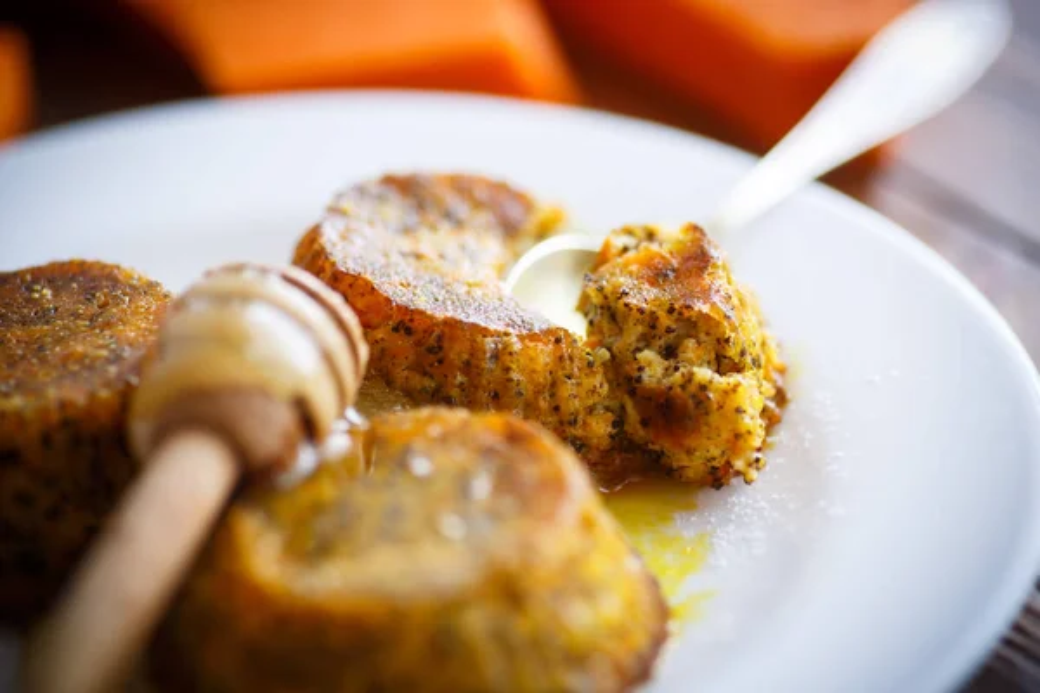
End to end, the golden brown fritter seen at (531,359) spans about 7.4 cm.
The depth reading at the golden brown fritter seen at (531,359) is 23.7 cm.
